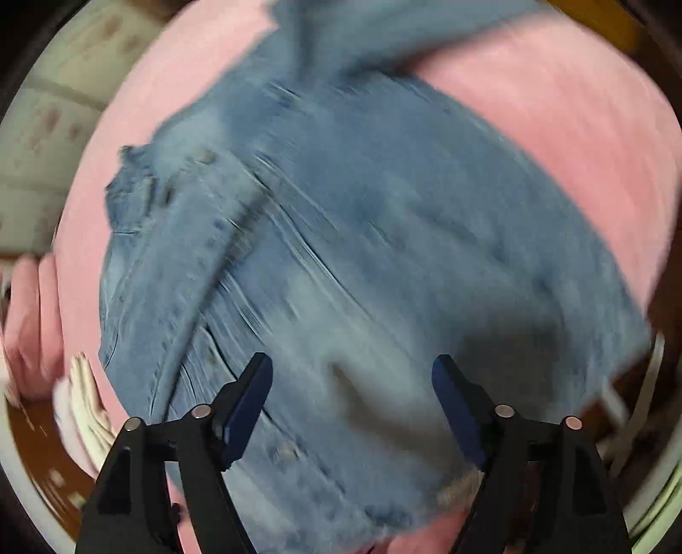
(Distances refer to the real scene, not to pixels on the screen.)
Operator: how far away is the point at (452, 273) from the point at (247, 342)
Robot: Somewhere around 0.191 metres.
Operator: What's the straight distance from the point at (546, 177) over to the point at (559, 324)?
Robot: About 0.128 metres.
Operator: what's the gap in depth from the point at (452, 273) to the point at (139, 400)
Robot: The point at (139, 400) sits 0.105 metres further back.
Operator: Answer this for the image: the point at (559, 324) closer to the camera than the point at (247, 342)?
Robot: Yes
Operator: Guess how far the point at (546, 177) is from the lens.
Robot: The camera is 0.161 metres from the point at (546, 177).
Operator: What depth does the camera see the point at (349, 308) at?
Robot: It's about 0.207 metres away.
Operator: how far between the point at (139, 400) and the point at (349, 308)
Robot: It's about 0.384 metres.
